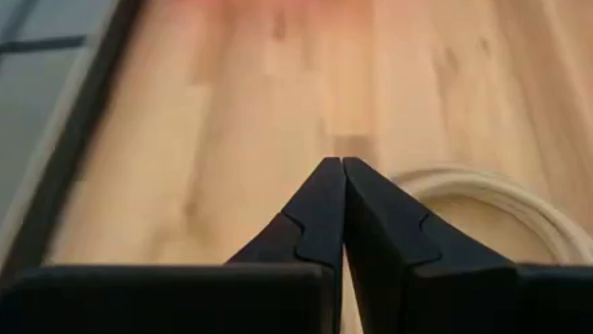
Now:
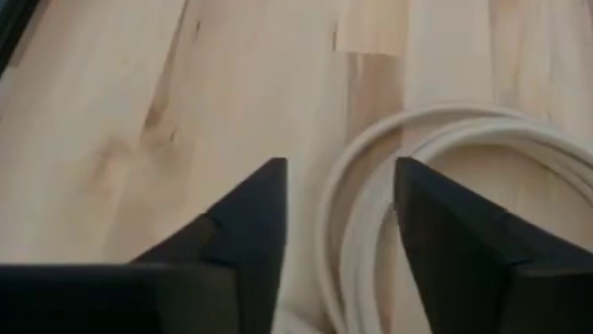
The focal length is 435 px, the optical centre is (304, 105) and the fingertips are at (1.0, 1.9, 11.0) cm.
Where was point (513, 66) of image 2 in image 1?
[461, 130]
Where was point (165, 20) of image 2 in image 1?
[192, 133]
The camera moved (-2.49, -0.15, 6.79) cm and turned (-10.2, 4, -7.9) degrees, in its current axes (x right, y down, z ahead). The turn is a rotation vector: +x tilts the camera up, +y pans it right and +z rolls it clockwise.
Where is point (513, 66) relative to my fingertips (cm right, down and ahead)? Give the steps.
In image 1: (461, 130)
Lens distortion: small
Corrected for the turn = (461, 130) rotated by (10.2, -4, 7.9) degrees = (428, 72)
Disparity in x = 428 − 513 = -85 px
Pixels from centre = 428 − 304 = 124 px
Depth = (focal length × move right − pixels from centre × move ahead) ÷ disparity = (435 × (-2.49) − 124 × 6.79) ÷ (-85) = (-1083.15 − 841.96) ÷ (-85) = -1925.11 ÷ (-85) = 22.6 cm
Right of the camera = (x − centre x) × depth ÷ focal length = (513 − 304) × 22.6 ÷ 435 = 10.9 cm
Down from the camera = (y − centre y) × depth ÷ focal length = (66 − 105) × 22.6 ÷ 435 = -2.0 cm
Offset = (right, down, depth) − fingertips = (10.9, -2.0, 22.6) − (1.0, 1.9, 11.0) = (9.9, -3.9, 11.6) cm
Is that point where the fingertips would close? no
